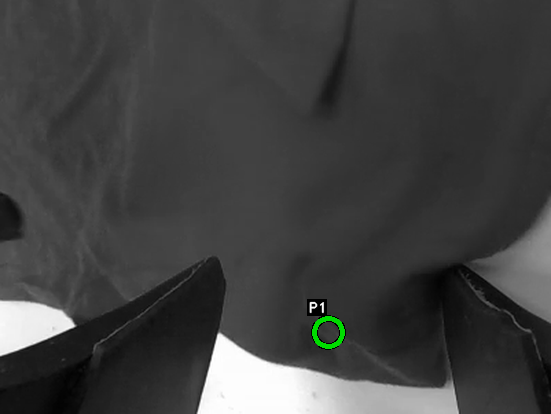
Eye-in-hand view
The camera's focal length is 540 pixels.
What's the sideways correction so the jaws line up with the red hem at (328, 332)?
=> left 0.2 centimetres
